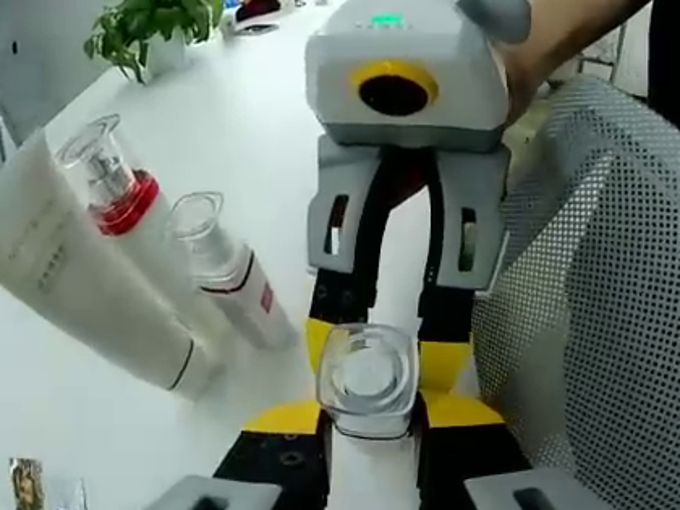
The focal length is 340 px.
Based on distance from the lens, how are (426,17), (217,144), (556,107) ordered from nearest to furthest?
(426,17) < (556,107) < (217,144)

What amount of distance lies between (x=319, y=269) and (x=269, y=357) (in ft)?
0.357

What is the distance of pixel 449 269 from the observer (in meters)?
0.134

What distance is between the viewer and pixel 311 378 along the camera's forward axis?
0.216 metres

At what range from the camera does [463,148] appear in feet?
0.431

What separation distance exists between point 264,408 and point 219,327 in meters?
0.067

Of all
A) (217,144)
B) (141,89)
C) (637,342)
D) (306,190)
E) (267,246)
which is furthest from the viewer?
(141,89)

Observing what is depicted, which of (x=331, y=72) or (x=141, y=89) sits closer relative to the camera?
(x=331, y=72)

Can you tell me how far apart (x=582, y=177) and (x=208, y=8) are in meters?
0.932

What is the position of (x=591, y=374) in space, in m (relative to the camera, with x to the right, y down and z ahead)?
(0.148, 0.074, 0.155)

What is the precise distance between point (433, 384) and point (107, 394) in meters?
0.253

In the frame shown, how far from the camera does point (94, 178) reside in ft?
0.430

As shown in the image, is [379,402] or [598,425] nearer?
[379,402]

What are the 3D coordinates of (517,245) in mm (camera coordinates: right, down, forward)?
(127, -6, 224)

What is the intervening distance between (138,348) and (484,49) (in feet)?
0.667

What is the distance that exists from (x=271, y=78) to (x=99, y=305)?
1.796ft

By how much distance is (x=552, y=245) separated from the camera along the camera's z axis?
19.5cm

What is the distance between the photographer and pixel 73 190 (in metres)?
0.117

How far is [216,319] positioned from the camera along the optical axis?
228mm

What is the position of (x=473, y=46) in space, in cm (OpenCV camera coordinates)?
(3.8, -6.1, 8.0)

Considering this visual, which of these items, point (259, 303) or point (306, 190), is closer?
point (259, 303)

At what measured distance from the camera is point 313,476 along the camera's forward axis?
0.069m

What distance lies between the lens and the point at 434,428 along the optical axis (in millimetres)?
82
